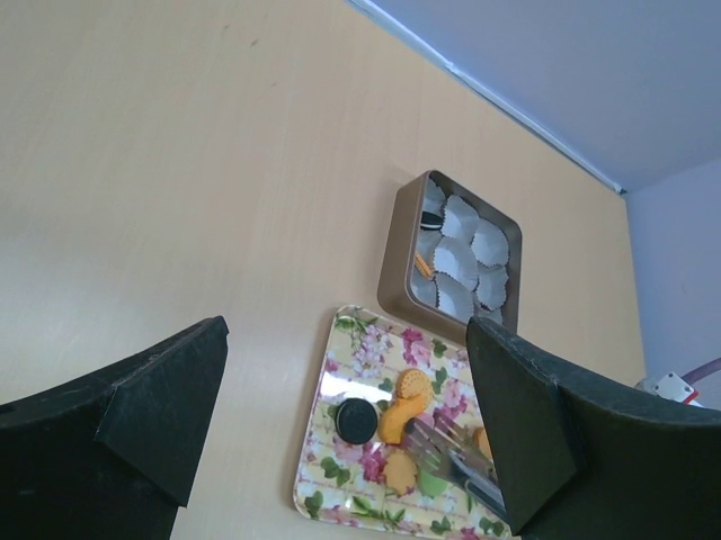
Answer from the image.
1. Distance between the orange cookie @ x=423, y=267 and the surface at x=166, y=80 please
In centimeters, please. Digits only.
34.0
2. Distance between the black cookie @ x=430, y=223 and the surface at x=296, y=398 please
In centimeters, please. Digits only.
27.1
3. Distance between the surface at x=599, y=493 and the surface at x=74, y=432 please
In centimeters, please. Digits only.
8.4
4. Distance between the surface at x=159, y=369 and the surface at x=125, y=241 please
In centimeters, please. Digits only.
32.4
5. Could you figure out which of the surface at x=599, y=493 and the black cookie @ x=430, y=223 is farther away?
black cookie @ x=430, y=223
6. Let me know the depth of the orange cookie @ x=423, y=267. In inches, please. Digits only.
21.0
